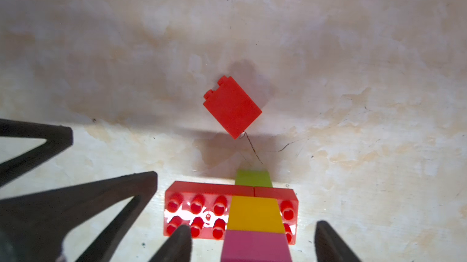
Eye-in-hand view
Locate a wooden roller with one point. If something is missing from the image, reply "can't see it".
can't see it
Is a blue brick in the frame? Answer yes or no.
no
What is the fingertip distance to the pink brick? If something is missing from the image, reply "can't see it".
0.8 cm
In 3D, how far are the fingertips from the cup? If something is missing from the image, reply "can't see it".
can't see it
